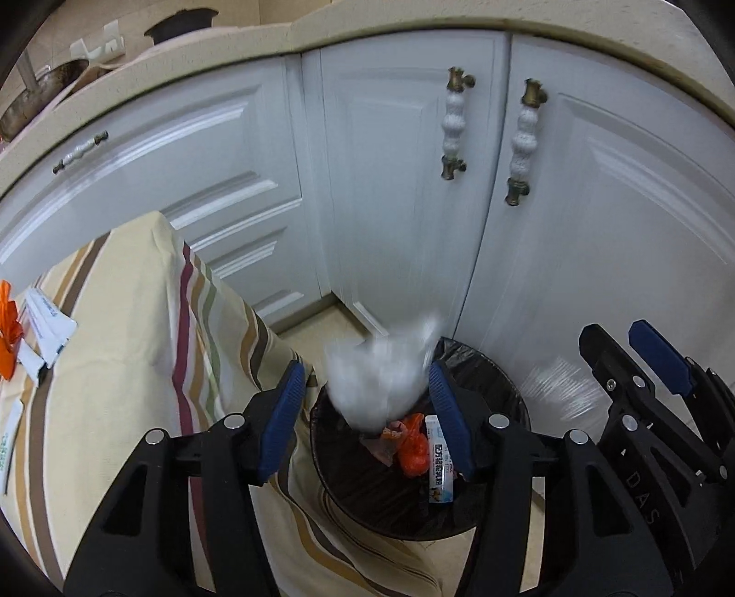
**Question:** When you look at this photo, can you tell me which of the two, the spot at pixel (413, 525) or the spot at pixel (539, 467), is positioned farther away from the camera that took it?
**Answer:** The spot at pixel (413, 525), it's more distant.

**Question:** When you look at this photo, can you tell me which of the two, the spot at pixel (165, 397) or the spot at pixel (498, 391), is positioned farther away from the camera that took it?
**Answer:** The spot at pixel (498, 391), it's more distant.

**Question:** When you look at this photo, can you tell me which of the two, the spot at pixel (307, 138) or the spot at pixel (353, 486), is positioned farther away from the camera that took it?
**Answer:** The spot at pixel (307, 138), it's more distant.

**Question:** Give me the depth of the spot at pixel (211, 257).
**Answer:** 530 mm.

**Question:** The spot at pixel (165, 397) is how far from the spot at pixel (539, 467)?
**Answer:** approx 174 mm

